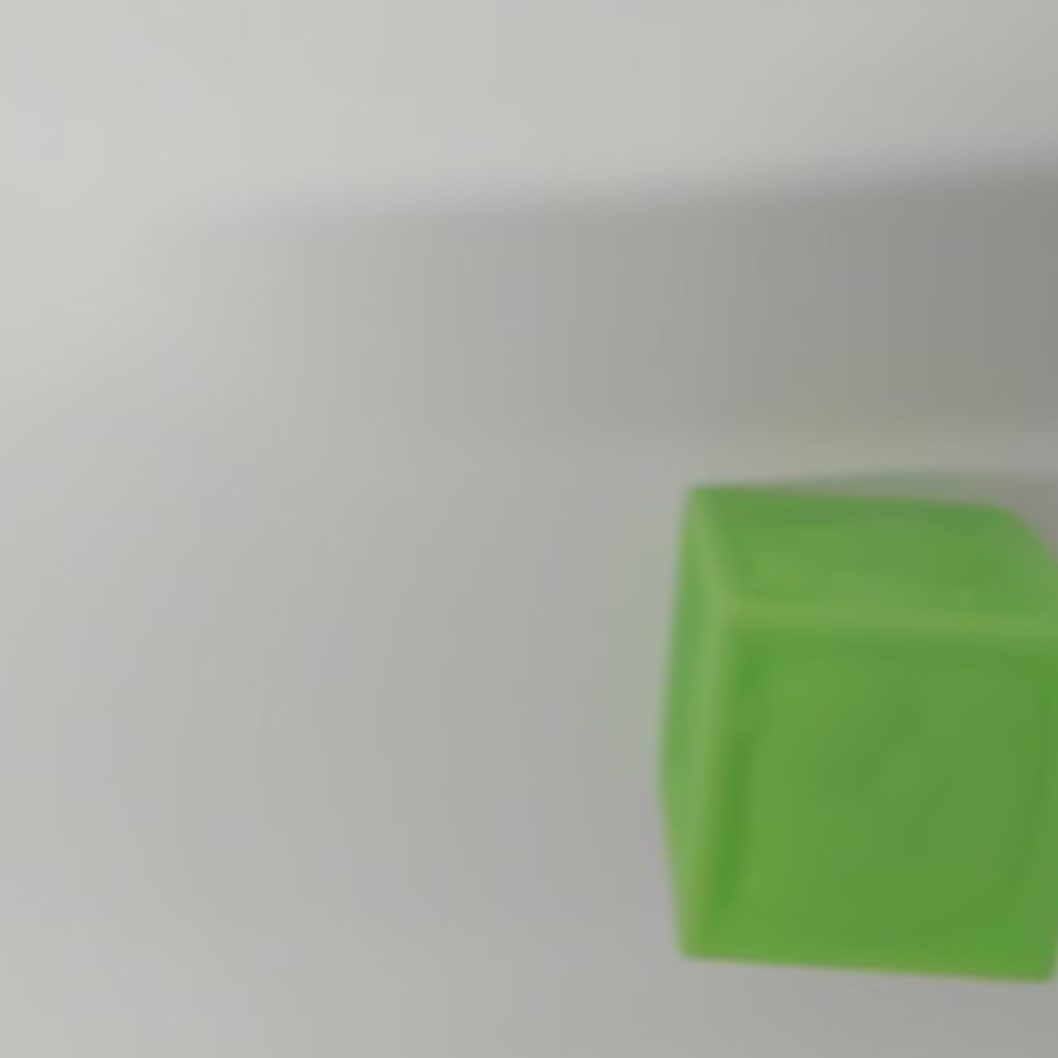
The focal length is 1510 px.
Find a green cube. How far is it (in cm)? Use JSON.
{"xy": [888, 693], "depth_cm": 19.4}
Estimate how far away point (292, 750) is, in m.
0.257
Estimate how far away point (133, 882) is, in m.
0.265
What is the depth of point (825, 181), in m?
0.229
